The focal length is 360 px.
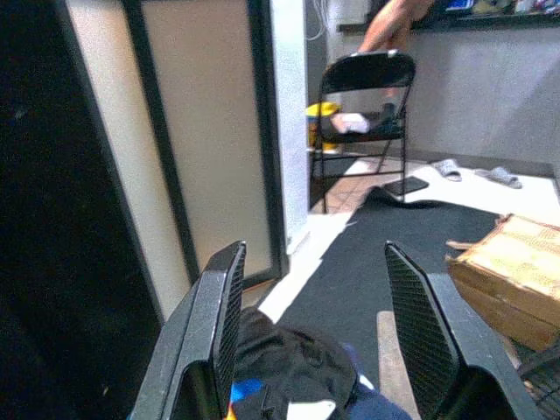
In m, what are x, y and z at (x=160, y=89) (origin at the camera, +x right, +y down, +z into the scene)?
(-0.291, -0.291, 0.861)

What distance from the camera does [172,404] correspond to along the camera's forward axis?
61 mm

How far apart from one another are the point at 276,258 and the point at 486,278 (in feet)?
2.15

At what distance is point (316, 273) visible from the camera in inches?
51.88

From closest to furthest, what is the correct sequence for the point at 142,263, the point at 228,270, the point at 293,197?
the point at 228,270 < the point at 142,263 < the point at 293,197

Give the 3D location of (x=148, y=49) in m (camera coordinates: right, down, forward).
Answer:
(-0.303, -0.368, 0.811)

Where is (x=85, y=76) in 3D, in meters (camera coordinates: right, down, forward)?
(-0.191, -0.130, 0.344)

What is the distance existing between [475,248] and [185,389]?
46.79 inches

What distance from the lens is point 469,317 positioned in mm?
75

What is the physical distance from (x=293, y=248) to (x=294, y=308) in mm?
231

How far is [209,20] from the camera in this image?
0.86m

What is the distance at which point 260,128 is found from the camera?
41.22 inches

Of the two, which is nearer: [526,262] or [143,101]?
[143,101]

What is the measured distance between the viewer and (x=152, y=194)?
0.88 m

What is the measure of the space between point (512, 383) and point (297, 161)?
46.49 inches

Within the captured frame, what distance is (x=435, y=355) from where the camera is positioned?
0.07 m

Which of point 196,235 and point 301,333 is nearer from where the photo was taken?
point 301,333

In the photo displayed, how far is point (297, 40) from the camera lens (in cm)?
107.4

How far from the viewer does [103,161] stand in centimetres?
36.8

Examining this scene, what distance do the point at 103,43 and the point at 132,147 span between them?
0.721ft

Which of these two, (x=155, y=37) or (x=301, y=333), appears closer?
(x=301, y=333)

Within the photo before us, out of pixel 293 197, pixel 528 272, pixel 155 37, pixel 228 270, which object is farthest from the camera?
pixel 293 197

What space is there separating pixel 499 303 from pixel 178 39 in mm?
1092
